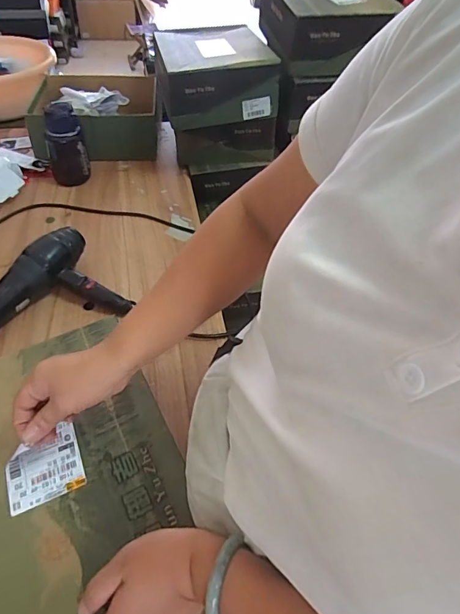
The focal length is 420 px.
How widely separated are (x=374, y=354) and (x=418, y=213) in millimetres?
68

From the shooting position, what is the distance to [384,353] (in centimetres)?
19.7

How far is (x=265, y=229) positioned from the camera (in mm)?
404

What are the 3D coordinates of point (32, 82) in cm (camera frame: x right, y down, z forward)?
(-63.6, -72.0, 124.2)

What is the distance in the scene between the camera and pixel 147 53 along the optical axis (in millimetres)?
1763

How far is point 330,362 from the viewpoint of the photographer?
0.730 feet

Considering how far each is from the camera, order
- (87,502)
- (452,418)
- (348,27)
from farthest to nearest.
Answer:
(348,27), (87,502), (452,418)

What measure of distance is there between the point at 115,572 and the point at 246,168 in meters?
0.914

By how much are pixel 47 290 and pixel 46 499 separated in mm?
420

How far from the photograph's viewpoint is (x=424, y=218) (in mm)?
191

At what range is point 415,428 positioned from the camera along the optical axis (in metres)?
0.182

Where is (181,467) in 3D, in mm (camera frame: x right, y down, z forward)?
(-53, 169, 477)

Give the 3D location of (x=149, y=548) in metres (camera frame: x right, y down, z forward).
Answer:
(-0.070, 0.205, 0.391)

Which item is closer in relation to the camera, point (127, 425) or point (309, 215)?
point (309, 215)

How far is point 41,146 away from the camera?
1.010 m

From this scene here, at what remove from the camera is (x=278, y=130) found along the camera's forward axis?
1.039m

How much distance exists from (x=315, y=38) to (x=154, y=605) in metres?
0.984

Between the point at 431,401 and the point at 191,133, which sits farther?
the point at 191,133

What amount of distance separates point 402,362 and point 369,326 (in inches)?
0.91

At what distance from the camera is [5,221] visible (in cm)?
90.2

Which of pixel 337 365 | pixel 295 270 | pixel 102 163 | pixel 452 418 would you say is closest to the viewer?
pixel 452 418

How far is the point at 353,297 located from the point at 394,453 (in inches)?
2.76

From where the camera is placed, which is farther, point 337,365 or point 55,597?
point 55,597
